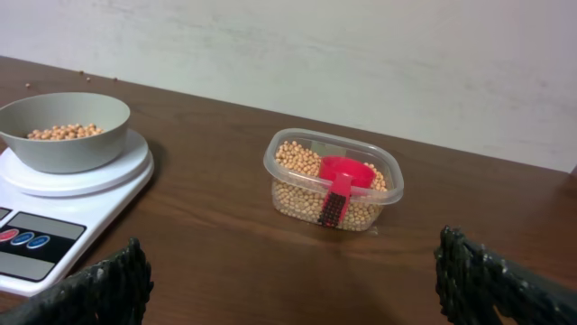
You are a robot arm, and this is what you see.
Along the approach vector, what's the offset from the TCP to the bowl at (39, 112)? Roughly 0.246 m
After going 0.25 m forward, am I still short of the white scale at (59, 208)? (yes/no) No
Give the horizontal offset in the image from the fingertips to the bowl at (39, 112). Left: 0.280 m
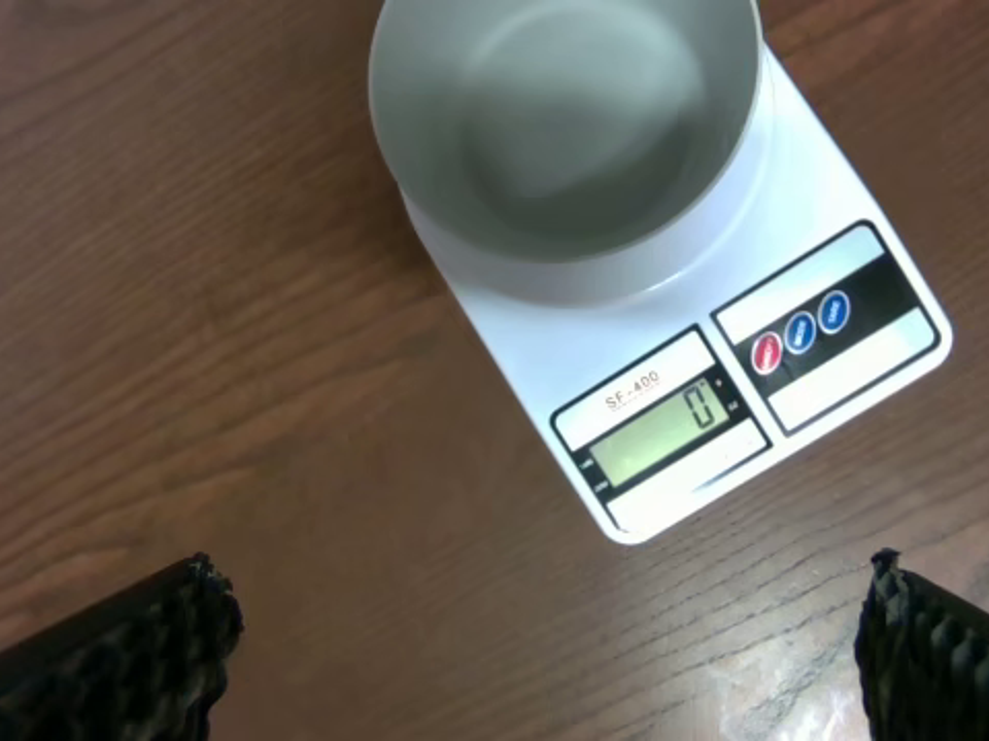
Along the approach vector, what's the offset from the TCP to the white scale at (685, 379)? Roughly 0.157 m
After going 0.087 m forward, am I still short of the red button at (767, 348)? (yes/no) Yes
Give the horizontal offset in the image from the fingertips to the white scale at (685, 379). Right: 0.051 m
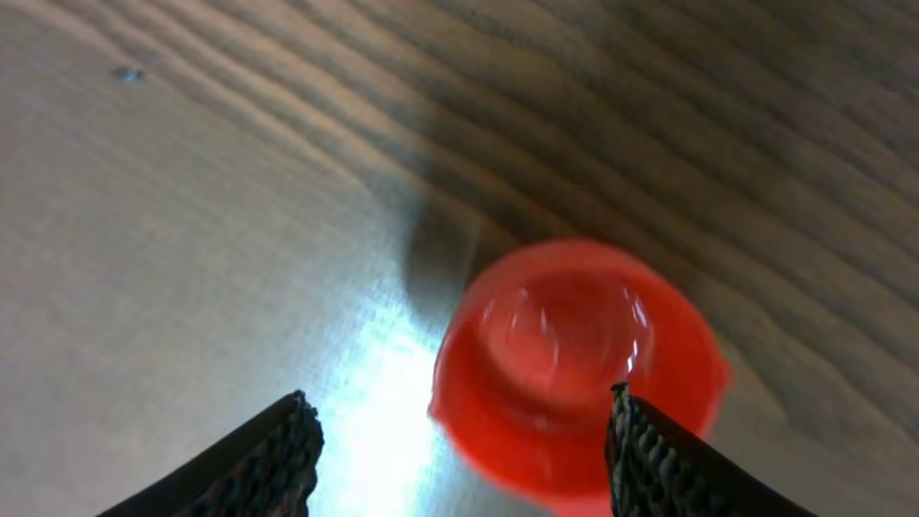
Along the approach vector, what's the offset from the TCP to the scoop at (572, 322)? Roughly 0.034 m
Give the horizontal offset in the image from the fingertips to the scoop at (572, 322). Right: 0.030 m
